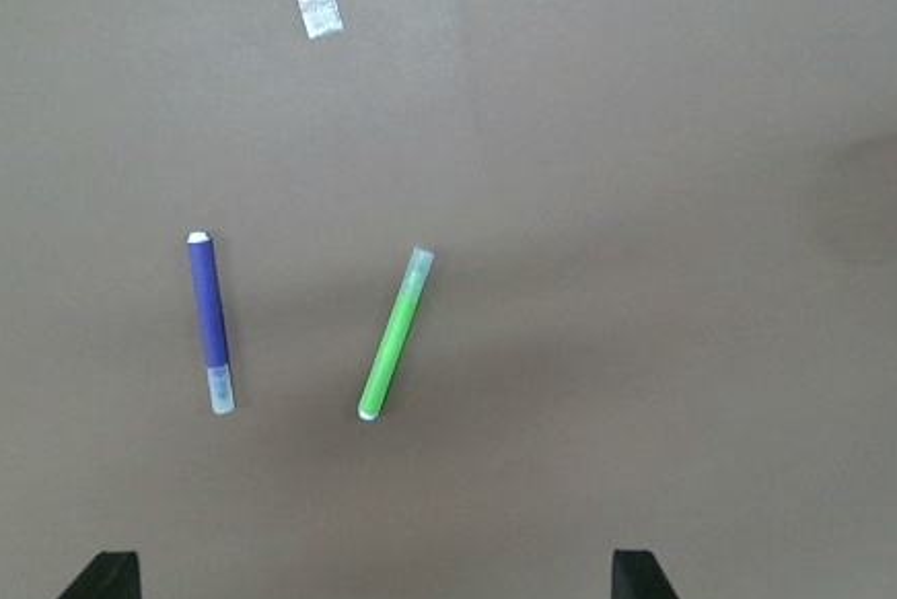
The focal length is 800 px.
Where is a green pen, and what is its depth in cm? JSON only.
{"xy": [410, 291], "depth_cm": 57.0}
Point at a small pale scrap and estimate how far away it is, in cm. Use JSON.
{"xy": [319, 7], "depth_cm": 53.5}
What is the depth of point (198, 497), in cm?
60.0
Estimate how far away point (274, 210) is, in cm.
56.1
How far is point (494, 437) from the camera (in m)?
0.601
